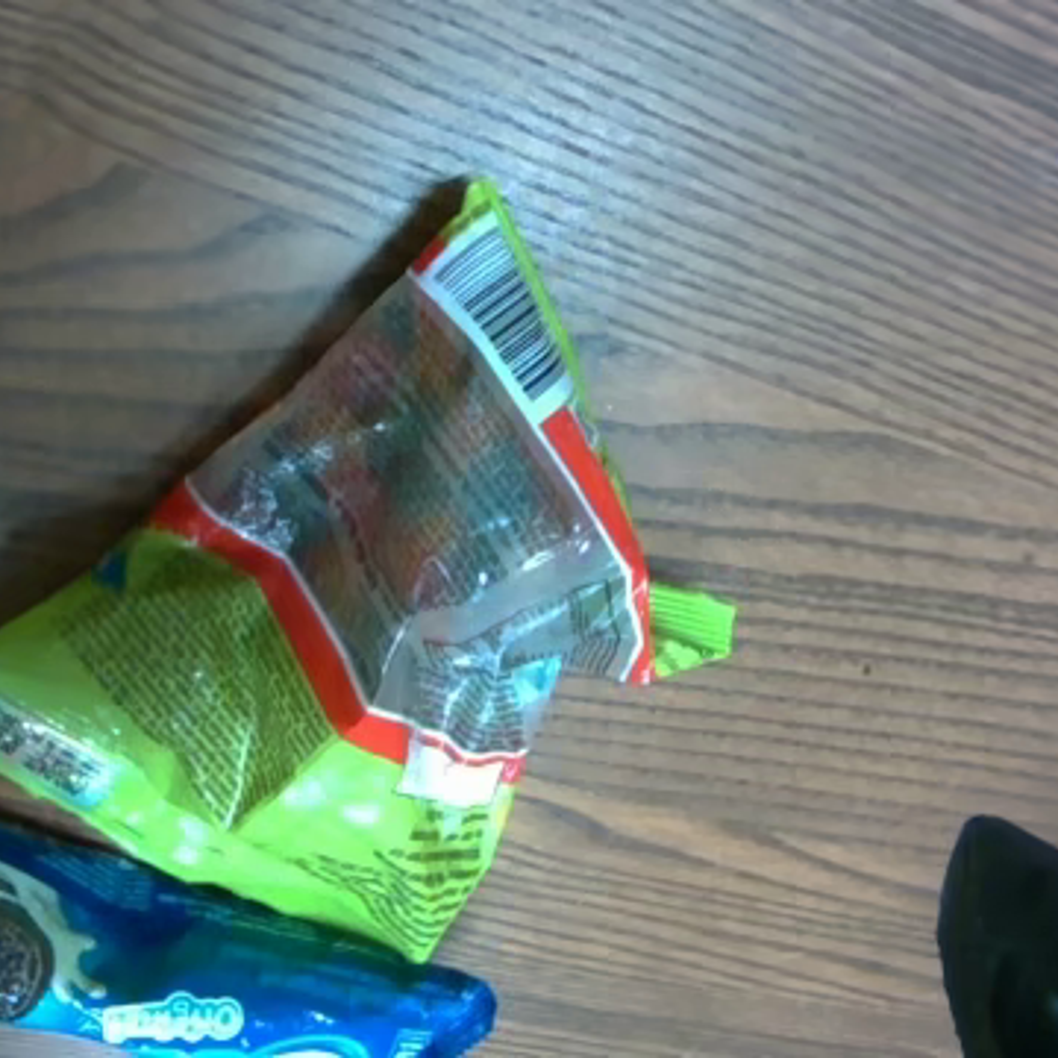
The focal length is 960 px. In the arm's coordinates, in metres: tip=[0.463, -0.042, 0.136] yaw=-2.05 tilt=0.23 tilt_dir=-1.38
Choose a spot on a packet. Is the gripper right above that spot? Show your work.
Packet: at (265, 695)
Where the gripper would land: (324, 535)
Error right in the image ≈ -0.013 m
Error up in the image ≈ -0.034 m
Image right, in the arm's axes = (cos(yaw), sin(yaw)) = (cos(-2.05), sin(-2.05)) = (-0.461, -0.887)
Image up, in the arm's axes = (-sin(yaw), cos(yaw)) = (0.887, -0.461)
Move = error right · image right + error up · image up = -0.013 · (-0.461, -0.887) + (-0.034) · (0.887, -0.461) = (-0.024, 0.027) m
New position = tip + move = (0.463, -0.042) + (-0.024, 0.027) = (0.439, -0.015) m
Distance to move = √((-0.024)² + 0.027²) = 0.036 m
Lined up (within 0.02 m)? 0.036 ≥ 0.02, so no
